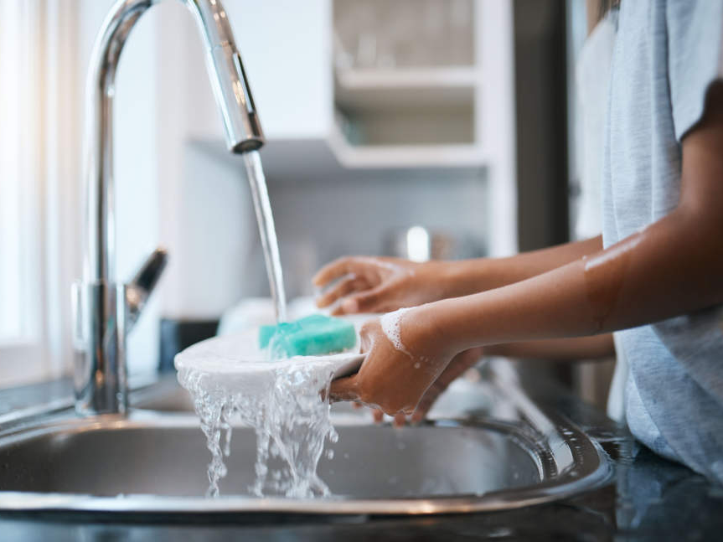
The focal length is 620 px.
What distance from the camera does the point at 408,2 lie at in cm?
186

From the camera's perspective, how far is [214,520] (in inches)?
13.5

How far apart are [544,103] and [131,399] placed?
1.46m

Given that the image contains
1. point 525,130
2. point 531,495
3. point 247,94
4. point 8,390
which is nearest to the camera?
point 531,495

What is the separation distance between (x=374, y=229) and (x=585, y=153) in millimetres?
1159

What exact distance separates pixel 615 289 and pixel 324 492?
316mm

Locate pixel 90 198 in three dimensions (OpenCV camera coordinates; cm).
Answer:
(-28, -8, 66)

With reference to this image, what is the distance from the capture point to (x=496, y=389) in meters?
0.87

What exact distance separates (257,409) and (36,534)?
0.16 metres

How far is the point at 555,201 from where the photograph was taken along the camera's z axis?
71.5 inches

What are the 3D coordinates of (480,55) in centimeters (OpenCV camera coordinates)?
(31, -56, 161)

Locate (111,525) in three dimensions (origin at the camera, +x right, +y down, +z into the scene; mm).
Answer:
(-137, 140, 347)

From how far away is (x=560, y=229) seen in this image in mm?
1789

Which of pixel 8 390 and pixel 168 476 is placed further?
pixel 8 390

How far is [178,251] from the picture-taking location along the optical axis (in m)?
1.29

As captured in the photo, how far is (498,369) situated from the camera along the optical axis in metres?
1.06

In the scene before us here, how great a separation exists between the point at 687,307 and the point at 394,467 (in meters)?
0.41

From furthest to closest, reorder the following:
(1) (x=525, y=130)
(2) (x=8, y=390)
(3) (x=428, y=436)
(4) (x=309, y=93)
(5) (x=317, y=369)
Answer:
(1) (x=525, y=130) → (4) (x=309, y=93) → (2) (x=8, y=390) → (3) (x=428, y=436) → (5) (x=317, y=369)

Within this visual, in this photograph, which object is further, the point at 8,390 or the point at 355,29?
the point at 355,29

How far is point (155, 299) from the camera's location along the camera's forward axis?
1237 millimetres

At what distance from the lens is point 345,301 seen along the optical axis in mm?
654

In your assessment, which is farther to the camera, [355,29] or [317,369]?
[355,29]

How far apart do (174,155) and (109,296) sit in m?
0.70
